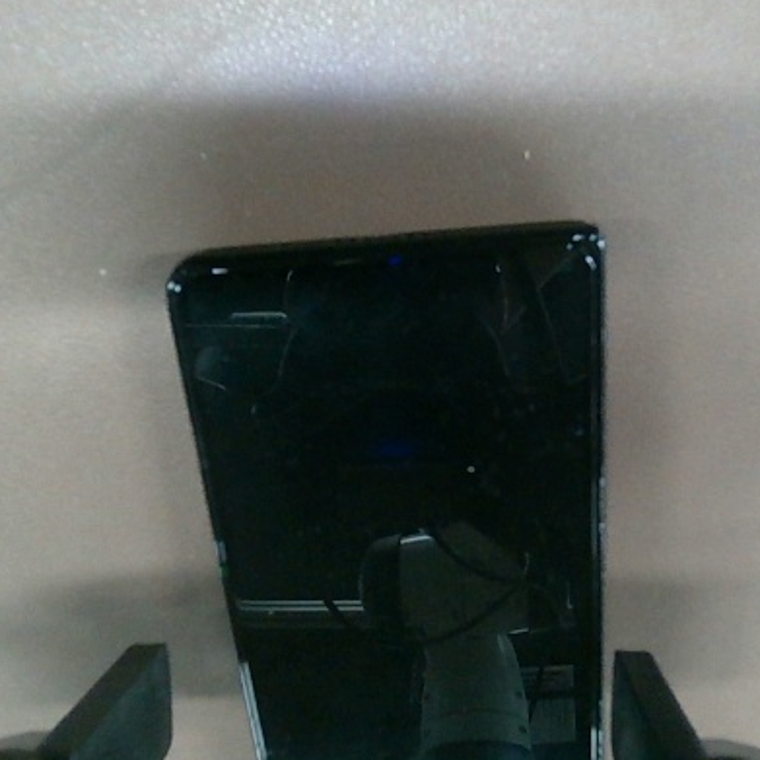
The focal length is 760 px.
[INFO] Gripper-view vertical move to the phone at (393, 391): up
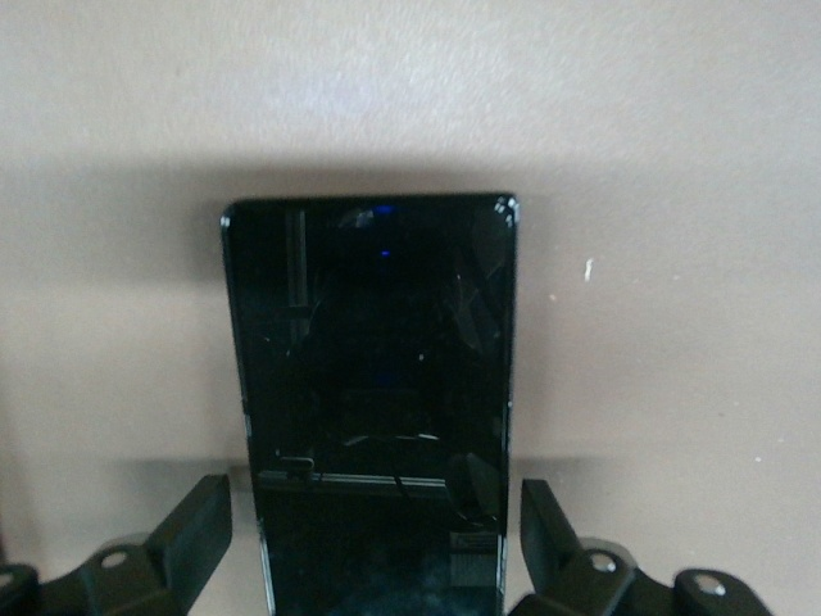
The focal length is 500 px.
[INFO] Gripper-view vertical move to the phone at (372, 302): up
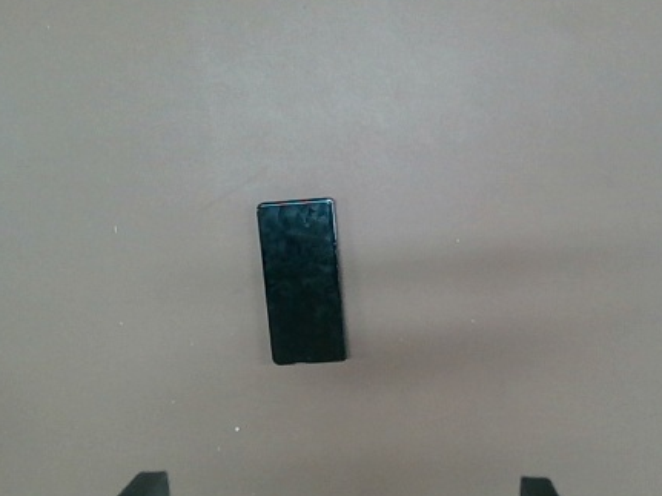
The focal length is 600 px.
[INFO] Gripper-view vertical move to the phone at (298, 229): up
